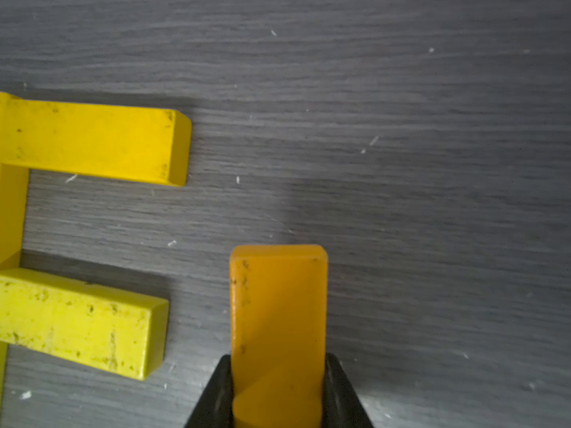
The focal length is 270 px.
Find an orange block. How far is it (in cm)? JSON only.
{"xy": [279, 297], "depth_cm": 7.5}
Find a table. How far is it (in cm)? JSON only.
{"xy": [491, 181], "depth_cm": 10.3}
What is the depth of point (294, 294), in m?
0.075
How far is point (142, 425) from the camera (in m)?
0.128
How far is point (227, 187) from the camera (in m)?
0.123
